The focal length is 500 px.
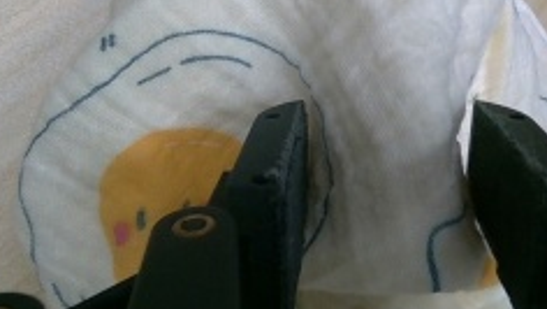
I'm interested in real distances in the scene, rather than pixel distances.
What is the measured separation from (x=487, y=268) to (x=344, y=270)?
2.7cm

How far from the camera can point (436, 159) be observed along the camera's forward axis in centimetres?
8.7

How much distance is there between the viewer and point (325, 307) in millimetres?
104

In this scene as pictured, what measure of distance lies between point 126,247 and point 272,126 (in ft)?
0.13

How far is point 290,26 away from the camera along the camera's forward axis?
100 millimetres

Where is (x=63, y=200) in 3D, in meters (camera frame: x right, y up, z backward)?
(-0.040, -0.009, -0.104)

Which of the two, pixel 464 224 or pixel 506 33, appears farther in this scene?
pixel 506 33

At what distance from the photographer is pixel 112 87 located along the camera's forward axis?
0.10m

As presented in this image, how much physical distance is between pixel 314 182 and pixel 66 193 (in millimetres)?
49

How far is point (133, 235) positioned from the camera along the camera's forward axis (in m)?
0.10

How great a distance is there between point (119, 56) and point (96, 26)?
37mm

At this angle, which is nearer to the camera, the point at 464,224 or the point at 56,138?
the point at 464,224

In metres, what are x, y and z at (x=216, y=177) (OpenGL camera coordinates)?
(-0.009, -0.004, -0.089)

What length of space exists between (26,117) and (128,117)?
3.9cm

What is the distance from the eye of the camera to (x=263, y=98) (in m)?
0.09

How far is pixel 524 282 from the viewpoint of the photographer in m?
0.07

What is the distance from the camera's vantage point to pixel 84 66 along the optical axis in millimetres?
100

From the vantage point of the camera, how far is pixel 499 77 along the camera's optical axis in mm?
117

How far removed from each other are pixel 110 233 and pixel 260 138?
0.135 feet

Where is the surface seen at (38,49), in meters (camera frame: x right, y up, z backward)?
(-0.055, 0.025, -0.127)

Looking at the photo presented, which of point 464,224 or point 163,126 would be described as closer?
point 464,224
